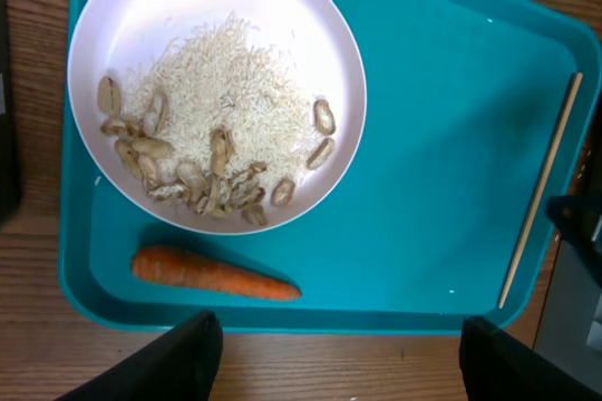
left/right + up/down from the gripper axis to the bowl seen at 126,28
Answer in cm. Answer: left: 13.2 cm, up: 7.1 cm
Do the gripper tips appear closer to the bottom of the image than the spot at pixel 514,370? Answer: no
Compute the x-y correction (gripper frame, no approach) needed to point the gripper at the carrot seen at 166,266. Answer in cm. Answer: left: 12.0 cm, down: 7.7 cm
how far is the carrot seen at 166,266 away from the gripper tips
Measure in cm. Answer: 19.3 cm
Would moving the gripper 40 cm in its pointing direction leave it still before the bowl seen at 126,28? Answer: no
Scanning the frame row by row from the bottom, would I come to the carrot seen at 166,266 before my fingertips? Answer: no
